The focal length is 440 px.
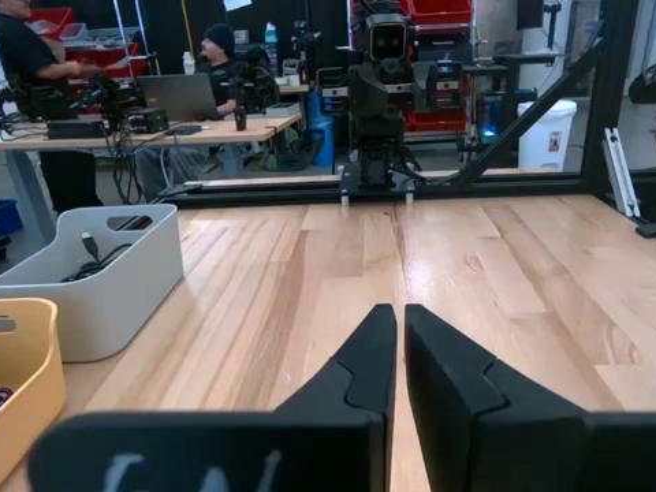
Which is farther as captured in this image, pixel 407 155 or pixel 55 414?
pixel 407 155

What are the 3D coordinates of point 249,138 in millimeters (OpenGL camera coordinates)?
(-320, 442, -1852)

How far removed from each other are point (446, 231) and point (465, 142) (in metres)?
3.844

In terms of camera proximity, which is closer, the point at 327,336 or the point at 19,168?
the point at 327,336

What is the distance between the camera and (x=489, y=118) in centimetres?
391.1

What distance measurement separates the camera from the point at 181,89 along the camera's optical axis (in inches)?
90.23

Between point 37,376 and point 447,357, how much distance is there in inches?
12.50

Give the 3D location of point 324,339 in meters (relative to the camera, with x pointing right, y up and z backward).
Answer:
(-0.003, -0.085, -0.402)

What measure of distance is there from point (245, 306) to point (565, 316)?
1.036 ft

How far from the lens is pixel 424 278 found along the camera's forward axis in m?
0.494

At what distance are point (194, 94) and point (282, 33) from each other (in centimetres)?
227.6

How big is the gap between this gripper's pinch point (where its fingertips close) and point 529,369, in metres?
0.285

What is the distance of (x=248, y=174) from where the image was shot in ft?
7.687

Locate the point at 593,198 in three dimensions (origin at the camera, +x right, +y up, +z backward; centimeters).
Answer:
(44.0, 7.8, -69.9)

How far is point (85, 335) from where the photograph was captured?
1.262 ft

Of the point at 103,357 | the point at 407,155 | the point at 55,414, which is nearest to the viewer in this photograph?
the point at 55,414

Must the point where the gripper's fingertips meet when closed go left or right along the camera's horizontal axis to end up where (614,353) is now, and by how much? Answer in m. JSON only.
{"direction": "right", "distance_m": 0.221}

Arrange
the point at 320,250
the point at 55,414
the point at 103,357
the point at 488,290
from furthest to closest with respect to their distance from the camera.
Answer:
1. the point at 320,250
2. the point at 488,290
3. the point at 103,357
4. the point at 55,414

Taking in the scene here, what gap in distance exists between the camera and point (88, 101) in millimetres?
2097

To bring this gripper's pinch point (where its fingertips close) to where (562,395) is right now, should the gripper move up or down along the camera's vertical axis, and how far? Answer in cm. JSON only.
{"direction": "down", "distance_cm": 9.1}

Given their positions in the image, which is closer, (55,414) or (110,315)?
(55,414)

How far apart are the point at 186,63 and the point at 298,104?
7.621ft

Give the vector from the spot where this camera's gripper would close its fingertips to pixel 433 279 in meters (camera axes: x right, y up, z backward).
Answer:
(0.101, -0.018, -0.381)

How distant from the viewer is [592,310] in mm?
408

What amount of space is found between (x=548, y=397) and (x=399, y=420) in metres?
0.266

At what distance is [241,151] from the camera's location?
2264 mm

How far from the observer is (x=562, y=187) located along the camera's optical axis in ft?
2.361
